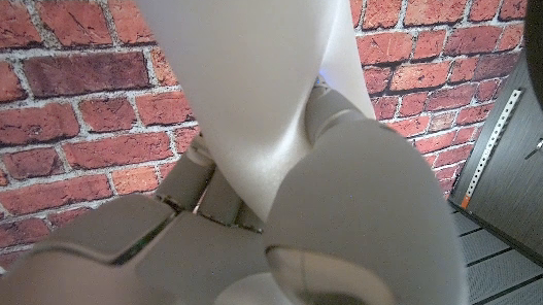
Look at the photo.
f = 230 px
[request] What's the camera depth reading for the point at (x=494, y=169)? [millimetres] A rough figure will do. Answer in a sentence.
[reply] Looking through the camera, the point at (x=494, y=169) is about 1689 millimetres away.
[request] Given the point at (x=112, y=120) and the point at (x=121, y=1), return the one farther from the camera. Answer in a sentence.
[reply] Of the point at (x=112, y=120) and the point at (x=121, y=1), the one farther from the camera is the point at (x=112, y=120).
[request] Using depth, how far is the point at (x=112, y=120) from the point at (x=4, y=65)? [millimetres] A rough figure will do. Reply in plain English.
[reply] Straight-line distance, the point at (x=112, y=120) to the point at (x=4, y=65): 150 millimetres.
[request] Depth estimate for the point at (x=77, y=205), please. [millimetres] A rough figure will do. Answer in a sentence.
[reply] The point at (x=77, y=205) lies at roughly 477 millimetres from the camera.
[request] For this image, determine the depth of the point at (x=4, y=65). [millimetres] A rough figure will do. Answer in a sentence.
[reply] In camera coordinates, the point at (x=4, y=65) has a depth of 359 millimetres.
